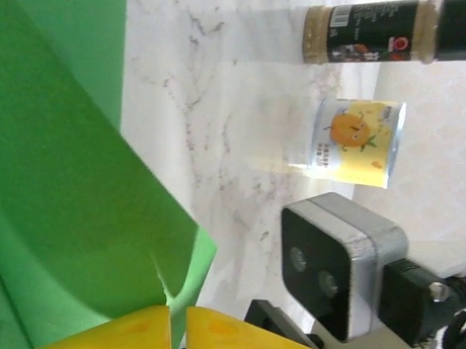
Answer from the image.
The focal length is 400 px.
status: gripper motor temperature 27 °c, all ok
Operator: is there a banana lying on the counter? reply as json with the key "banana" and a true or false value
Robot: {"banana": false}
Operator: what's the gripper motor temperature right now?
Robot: the gripper motor is at 27 °c.
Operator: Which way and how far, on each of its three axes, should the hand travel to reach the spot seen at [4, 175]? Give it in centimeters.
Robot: 3.5 cm left; 3.9 cm up; 0.2 cm forward
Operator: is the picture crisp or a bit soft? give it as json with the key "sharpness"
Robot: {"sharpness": "a bit soft"}
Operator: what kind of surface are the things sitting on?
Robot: a white marble-look surface with grey veins
